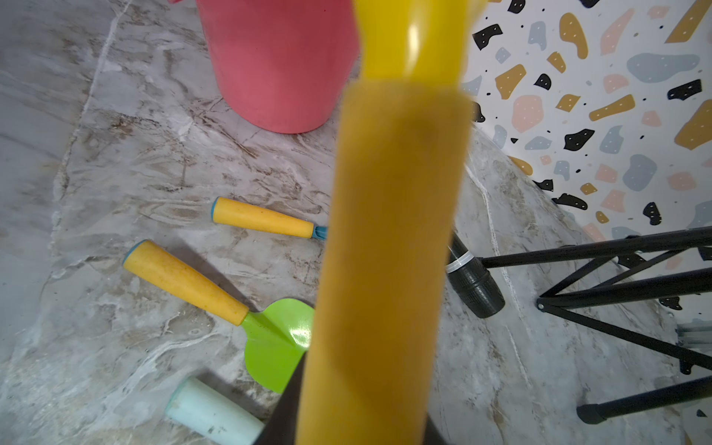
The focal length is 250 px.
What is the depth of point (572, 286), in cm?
39.9
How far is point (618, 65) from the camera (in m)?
0.357
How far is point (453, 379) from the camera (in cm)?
27.8
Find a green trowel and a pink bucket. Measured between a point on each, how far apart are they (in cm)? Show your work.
Green trowel: pixel (278, 328), depth ≈ 24.1 cm
Pink bucket: pixel (283, 47), depth ≈ 22.2 cm
Difference in the image plane ≈ 24.1 cm
Depth difference = 24.1 − 22.2 = 1.9 cm
Straight-line distance = √(difference in the image plane² + depth difference²) = √(24.1² + 1.9²) = 24.2 cm
